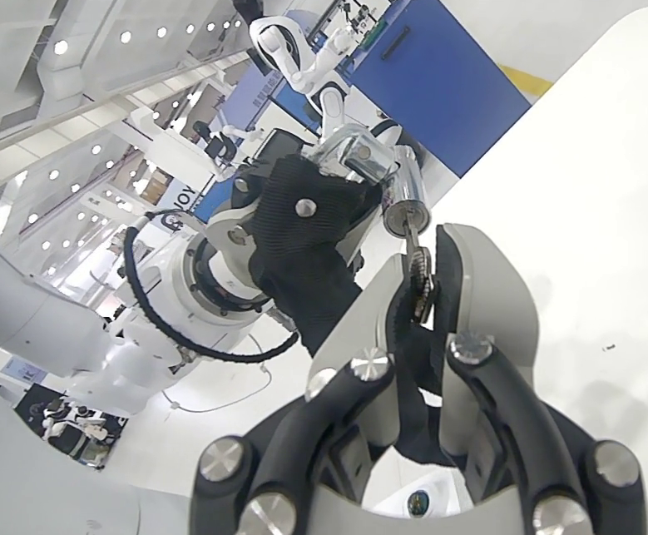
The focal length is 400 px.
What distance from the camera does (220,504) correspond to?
2.76 inches

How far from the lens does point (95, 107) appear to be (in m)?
5.251

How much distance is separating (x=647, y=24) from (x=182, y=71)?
20.196 feet

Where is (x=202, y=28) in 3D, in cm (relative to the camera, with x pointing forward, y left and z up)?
(565.2, 173.2, 334.8)

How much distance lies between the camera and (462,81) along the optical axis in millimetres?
1205

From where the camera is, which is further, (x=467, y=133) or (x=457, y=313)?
(x=467, y=133)

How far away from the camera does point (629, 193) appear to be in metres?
0.388

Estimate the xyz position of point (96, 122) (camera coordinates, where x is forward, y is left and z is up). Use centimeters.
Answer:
(519.7, 282.5, 179.8)

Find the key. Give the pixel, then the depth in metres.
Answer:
[416,270], 0.123 metres

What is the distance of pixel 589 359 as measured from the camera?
0.333 meters

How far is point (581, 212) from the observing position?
433mm

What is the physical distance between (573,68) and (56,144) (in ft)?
18.492

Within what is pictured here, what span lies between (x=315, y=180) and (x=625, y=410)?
307 mm

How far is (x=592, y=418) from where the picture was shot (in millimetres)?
303

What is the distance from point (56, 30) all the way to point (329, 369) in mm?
5507

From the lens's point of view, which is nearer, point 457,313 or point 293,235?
point 457,313

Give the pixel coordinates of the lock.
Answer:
[388,166]

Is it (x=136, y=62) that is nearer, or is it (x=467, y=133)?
(x=467, y=133)

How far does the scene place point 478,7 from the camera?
298.5 centimetres

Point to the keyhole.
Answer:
(408, 215)
